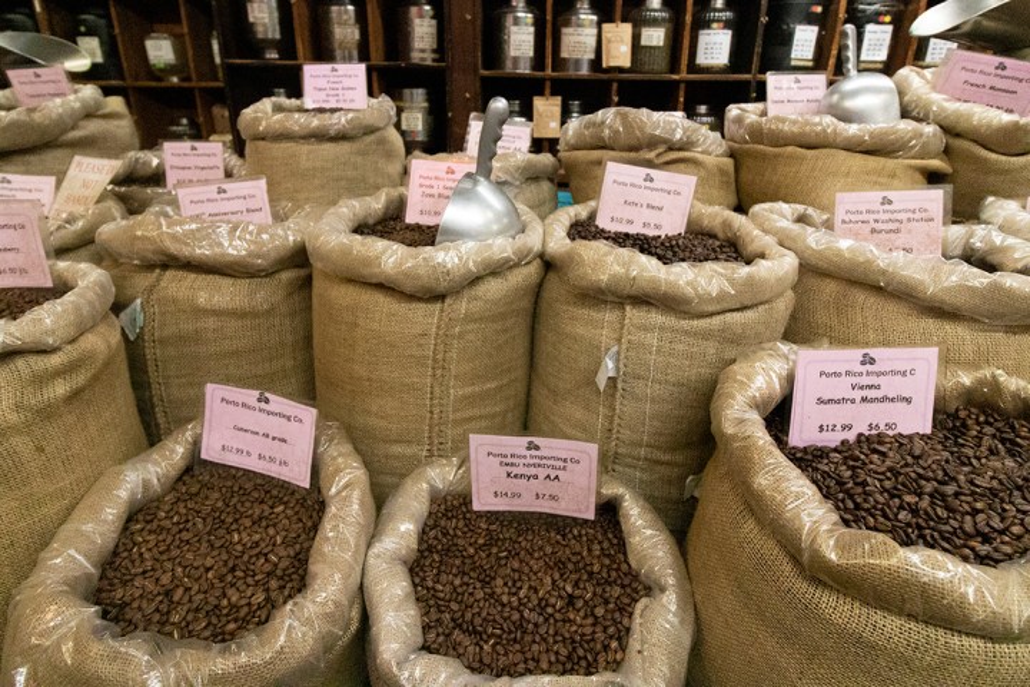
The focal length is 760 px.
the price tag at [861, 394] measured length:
18 centimetres.
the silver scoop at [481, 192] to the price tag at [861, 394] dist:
59 centimetres.
